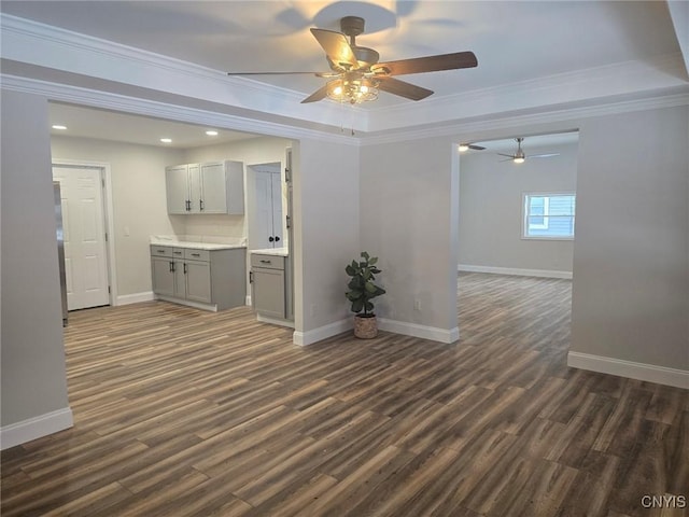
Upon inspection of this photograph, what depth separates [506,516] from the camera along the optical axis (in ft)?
7.06

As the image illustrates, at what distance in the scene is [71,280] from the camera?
6.54 metres

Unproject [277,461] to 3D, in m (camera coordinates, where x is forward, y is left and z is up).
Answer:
(2.64, 0.40, -1.22)

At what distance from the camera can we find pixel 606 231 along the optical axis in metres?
3.89

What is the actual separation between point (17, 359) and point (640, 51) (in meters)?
4.68

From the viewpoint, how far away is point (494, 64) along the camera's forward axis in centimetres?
333

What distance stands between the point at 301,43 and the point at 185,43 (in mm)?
756

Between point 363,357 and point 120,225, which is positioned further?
point 120,225

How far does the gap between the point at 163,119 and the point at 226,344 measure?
8.23ft

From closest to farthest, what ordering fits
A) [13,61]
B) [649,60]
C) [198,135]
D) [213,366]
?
[13,61]
[649,60]
[213,366]
[198,135]

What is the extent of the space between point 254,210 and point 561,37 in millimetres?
4917

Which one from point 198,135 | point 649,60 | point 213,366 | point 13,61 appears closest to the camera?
point 13,61

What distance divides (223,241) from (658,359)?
591 cm

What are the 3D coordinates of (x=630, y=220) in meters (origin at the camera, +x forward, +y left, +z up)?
(3.77, -2.45, 0.33)

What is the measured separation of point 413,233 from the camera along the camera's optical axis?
16.7 feet

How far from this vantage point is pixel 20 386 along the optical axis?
281 cm

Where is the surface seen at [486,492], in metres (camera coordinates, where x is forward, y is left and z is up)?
(2.34, -0.75, -1.25)

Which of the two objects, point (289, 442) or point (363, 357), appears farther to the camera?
point (363, 357)

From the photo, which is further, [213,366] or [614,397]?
[213,366]

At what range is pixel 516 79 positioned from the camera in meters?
3.73

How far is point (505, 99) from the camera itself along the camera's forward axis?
13.0 feet

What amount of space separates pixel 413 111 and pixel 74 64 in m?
3.04

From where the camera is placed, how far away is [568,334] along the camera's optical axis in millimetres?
5164
